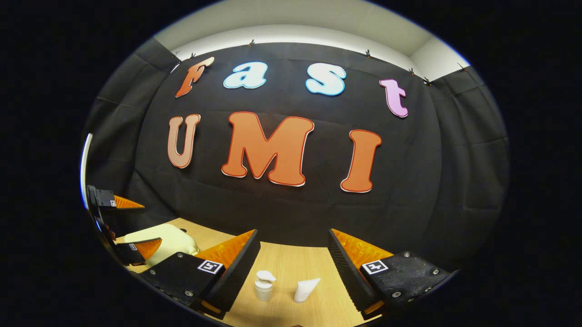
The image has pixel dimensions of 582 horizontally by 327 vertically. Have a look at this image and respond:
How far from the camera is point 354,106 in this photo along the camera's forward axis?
1.848 ft

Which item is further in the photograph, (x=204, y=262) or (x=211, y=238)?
(x=211, y=238)

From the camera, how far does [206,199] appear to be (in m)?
0.607

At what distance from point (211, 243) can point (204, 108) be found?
2.405 ft

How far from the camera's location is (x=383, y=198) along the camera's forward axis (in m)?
0.594

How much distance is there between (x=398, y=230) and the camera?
60.3 centimetres

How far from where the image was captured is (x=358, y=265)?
0.229 ft

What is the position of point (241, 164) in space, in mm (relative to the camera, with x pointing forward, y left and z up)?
(572, 206, 17)

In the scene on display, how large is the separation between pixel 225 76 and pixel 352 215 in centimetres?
101.8

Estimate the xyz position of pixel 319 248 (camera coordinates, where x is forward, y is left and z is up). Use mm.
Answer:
(644, -143, -476)

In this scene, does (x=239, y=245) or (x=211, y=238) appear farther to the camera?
(x=211, y=238)

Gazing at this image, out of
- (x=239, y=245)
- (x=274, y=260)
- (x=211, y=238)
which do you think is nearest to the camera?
(x=239, y=245)

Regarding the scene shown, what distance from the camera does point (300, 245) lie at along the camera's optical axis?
0.645 meters

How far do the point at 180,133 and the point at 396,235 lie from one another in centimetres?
135.9

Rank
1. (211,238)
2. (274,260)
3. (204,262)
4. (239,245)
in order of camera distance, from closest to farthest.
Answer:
(204,262) < (239,245) < (274,260) < (211,238)

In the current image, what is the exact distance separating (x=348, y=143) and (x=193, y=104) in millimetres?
794

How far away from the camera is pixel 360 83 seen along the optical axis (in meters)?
0.552

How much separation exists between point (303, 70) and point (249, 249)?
76.3 centimetres

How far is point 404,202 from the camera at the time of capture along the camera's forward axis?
592 millimetres

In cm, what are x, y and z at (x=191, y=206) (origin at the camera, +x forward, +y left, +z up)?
(61.7, 53.4, -23.3)

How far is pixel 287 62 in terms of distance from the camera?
0.553 metres

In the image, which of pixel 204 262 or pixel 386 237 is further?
pixel 386 237

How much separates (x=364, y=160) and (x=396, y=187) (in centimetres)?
25.7
